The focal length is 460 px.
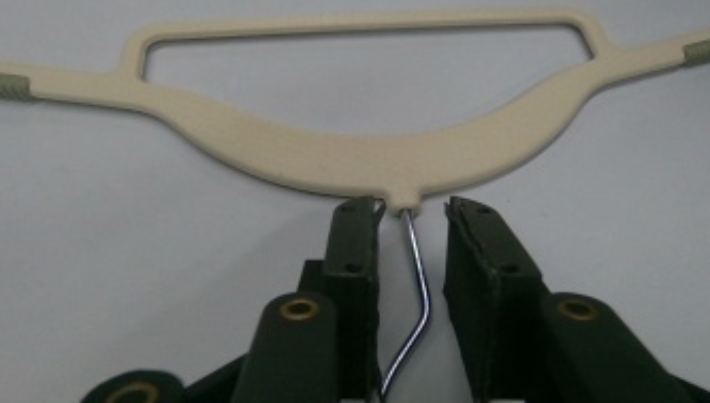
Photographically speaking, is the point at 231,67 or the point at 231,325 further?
the point at 231,67

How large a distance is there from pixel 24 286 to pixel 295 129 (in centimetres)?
7.5

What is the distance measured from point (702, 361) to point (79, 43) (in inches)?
7.54

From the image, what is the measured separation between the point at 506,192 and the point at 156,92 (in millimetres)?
103

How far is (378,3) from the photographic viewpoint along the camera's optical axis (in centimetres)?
16.2

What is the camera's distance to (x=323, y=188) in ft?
0.39

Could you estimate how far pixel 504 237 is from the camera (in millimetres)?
80

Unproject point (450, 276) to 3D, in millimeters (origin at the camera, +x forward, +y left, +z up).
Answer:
(97, -20, -16)

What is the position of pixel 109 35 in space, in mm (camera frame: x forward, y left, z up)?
(151, 79, 53)

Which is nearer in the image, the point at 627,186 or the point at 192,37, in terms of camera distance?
the point at 627,186

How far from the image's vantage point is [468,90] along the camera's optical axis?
141mm

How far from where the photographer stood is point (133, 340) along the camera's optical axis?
0.329 feet

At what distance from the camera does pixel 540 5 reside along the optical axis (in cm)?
16.4

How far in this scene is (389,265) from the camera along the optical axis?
4.36 inches

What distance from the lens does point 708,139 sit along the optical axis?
0.436 feet

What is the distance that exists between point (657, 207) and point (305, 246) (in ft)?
0.31

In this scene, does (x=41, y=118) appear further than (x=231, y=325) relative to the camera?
Yes
